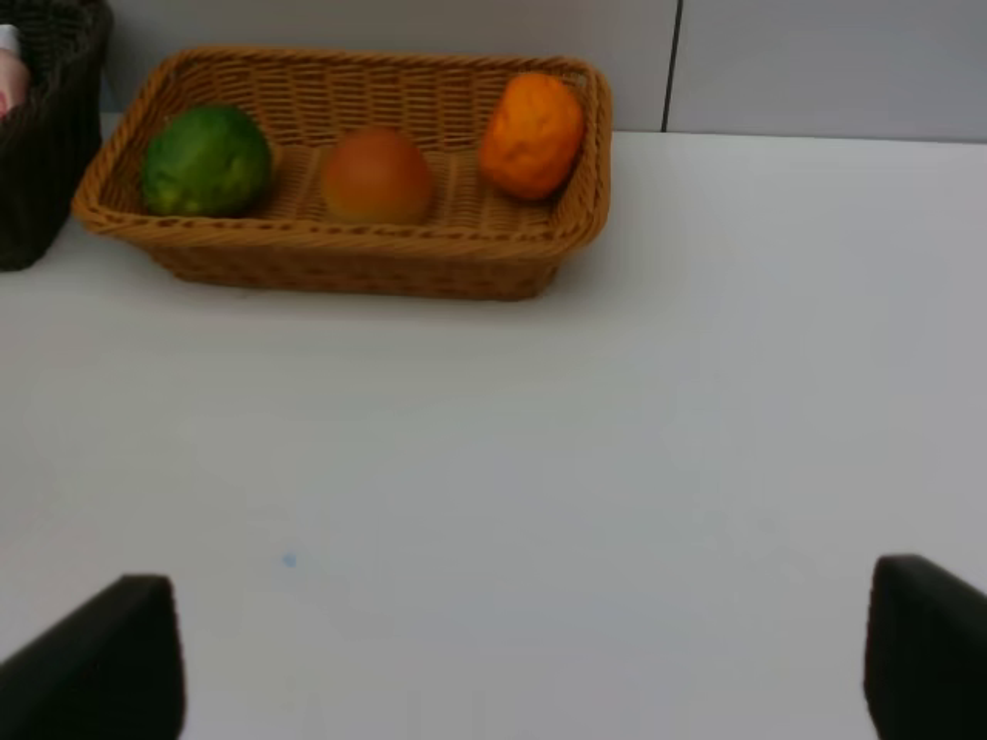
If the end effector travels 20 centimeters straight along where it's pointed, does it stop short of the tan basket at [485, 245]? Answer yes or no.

yes

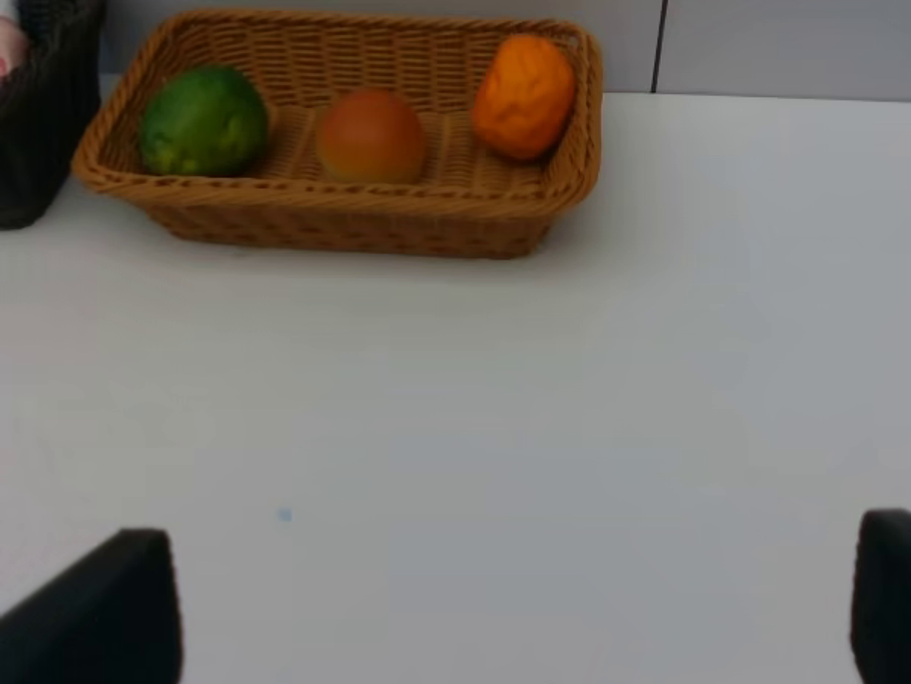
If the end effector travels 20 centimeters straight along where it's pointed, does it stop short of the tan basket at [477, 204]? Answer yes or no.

yes

